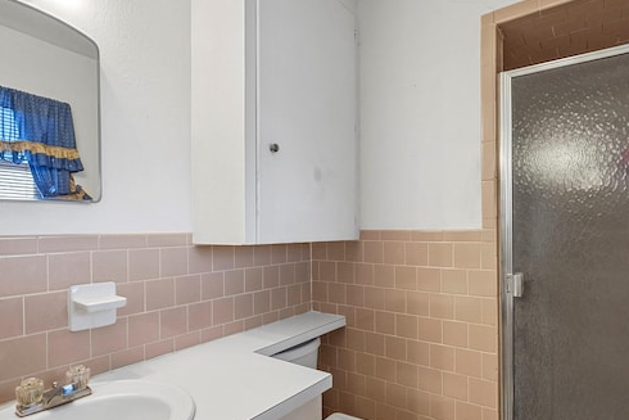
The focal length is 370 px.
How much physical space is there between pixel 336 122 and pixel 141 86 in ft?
2.45

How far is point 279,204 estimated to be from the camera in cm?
132

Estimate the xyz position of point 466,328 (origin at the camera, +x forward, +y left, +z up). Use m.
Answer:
(1.45, -0.61, -0.48)

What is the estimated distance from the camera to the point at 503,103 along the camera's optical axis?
144cm

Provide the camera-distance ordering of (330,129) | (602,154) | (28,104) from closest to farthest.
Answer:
(28,104), (602,154), (330,129)

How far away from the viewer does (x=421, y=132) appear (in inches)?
62.7

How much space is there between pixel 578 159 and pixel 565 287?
46 centimetres

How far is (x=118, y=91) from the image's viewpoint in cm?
122

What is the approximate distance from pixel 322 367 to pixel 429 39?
5.37 ft

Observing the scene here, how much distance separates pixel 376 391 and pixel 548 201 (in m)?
1.12

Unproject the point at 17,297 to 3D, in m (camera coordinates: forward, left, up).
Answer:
(0.99, 0.76, -0.23)

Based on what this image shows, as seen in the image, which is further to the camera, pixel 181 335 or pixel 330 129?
pixel 330 129

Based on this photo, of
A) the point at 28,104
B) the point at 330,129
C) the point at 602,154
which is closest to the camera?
the point at 28,104

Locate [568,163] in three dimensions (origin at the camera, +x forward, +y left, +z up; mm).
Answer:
(1315, -922, 166)

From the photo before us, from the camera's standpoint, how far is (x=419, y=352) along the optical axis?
5.17 ft

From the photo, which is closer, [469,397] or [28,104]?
[28,104]

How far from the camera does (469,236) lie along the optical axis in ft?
4.77

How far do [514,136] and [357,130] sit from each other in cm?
67

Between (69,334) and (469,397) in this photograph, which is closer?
(69,334)

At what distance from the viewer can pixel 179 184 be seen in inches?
53.4

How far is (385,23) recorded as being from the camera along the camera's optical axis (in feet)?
5.62

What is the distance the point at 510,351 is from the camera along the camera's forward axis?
138 cm

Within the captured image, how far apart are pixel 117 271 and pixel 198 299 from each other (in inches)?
12.3
